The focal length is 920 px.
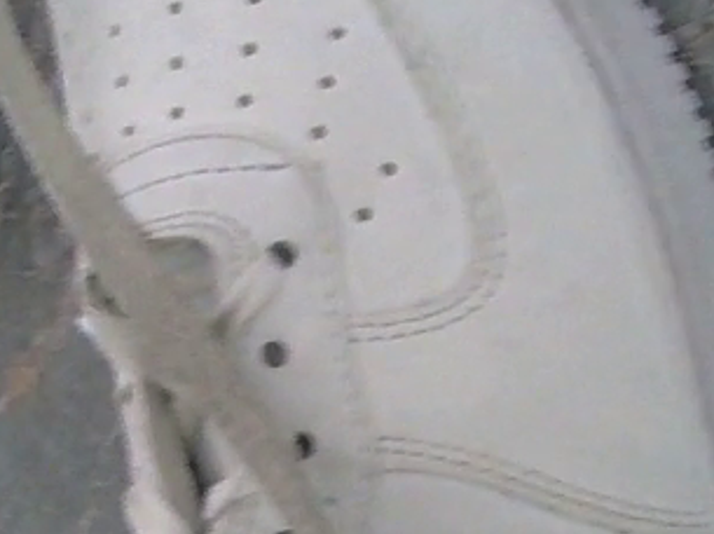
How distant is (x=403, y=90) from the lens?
13.1 cm

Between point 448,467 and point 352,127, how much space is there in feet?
0.160

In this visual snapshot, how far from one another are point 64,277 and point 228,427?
5.90 inches

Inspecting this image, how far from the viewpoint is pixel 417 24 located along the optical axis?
0.435 ft

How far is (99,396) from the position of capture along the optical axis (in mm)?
262

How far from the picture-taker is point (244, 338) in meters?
0.128

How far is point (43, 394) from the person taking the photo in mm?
279

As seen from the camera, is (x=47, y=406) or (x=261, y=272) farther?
(x=47, y=406)

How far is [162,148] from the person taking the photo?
0.136 m

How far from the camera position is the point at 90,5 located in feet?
0.484

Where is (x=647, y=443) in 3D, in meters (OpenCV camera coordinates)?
(0.041, 0.025, 0.128)

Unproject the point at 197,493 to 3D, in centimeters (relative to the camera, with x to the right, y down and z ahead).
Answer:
(-2.3, 3.2, 12.7)

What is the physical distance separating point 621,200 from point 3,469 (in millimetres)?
246

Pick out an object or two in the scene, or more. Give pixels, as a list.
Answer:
- loose lace (31, 137)

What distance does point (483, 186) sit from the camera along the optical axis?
0.426 ft

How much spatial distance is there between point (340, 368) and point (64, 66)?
6.9cm

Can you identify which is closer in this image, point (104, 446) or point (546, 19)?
point (546, 19)
